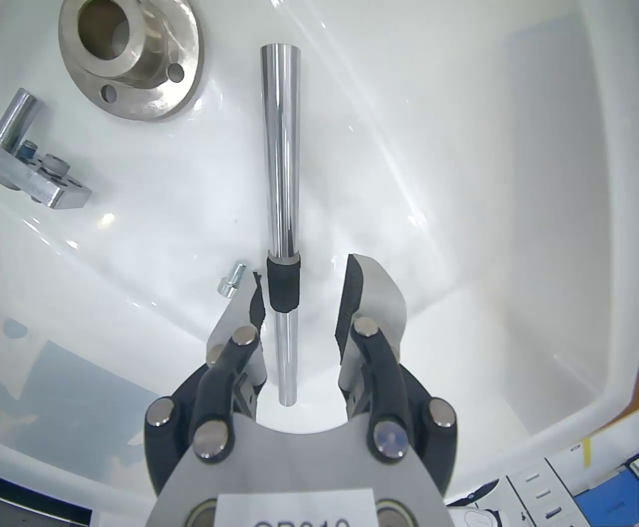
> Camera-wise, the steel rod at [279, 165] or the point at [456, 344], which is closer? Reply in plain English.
In the comparison between the steel rod at [279, 165] and the point at [456, 344], the closer to the camera is the steel rod at [279, 165].
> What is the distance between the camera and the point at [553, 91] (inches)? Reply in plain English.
In camera coordinates, the point at [553, 91] has a depth of 4.5 in.
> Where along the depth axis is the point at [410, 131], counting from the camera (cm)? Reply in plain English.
The distance between the lens and the point at [410, 131] is 12.4 cm.
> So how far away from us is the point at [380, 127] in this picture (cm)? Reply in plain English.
The distance from the camera to the point at [380, 127] is 12.1 cm.
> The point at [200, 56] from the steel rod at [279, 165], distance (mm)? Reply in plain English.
The distance from the point at [200, 56] to the steel rod at [279, 165] is 55 mm.
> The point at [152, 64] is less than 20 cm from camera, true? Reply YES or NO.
YES
